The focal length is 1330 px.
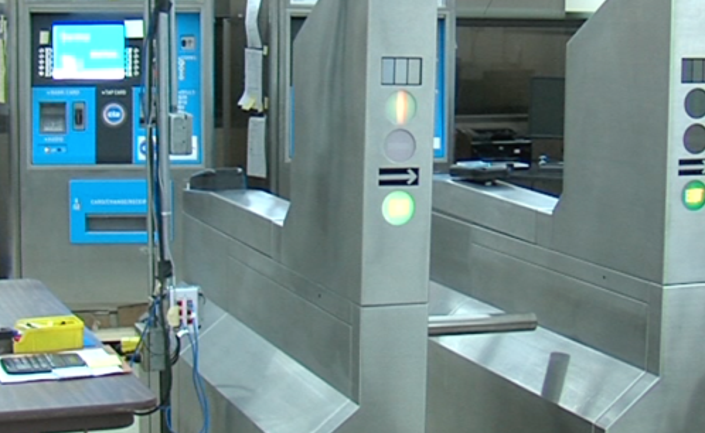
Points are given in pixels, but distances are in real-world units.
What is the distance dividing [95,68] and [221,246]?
2785 millimetres

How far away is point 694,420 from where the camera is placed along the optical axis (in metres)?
2.81

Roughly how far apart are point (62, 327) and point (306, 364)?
2.07 feet

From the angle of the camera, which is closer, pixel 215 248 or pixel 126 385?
pixel 126 385

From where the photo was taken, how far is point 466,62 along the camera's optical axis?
6.58 meters

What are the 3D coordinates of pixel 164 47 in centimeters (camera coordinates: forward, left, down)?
(295, 42, -37)

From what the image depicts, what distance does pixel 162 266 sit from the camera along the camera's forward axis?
2932mm

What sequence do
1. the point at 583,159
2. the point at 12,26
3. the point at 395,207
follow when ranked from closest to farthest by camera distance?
the point at 395,207
the point at 583,159
the point at 12,26

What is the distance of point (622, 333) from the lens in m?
2.86

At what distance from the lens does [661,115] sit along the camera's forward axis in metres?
2.69

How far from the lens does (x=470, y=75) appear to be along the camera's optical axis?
6.62 meters

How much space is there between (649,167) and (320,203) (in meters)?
0.68

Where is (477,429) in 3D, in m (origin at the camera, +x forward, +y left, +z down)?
(3.29, -0.31, 0.52)

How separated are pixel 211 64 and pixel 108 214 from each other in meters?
0.80

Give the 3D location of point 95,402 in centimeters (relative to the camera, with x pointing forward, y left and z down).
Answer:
(256, 49, 36)

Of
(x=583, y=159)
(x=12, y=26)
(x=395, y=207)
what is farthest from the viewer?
(x=12, y=26)

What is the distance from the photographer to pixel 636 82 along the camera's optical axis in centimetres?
277

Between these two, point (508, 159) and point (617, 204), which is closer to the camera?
point (617, 204)

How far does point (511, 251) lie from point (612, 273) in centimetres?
45

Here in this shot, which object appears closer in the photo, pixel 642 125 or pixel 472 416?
pixel 642 125

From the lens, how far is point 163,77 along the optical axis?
2.93 m

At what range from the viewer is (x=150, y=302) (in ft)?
9.73

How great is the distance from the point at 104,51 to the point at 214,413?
10.4ft
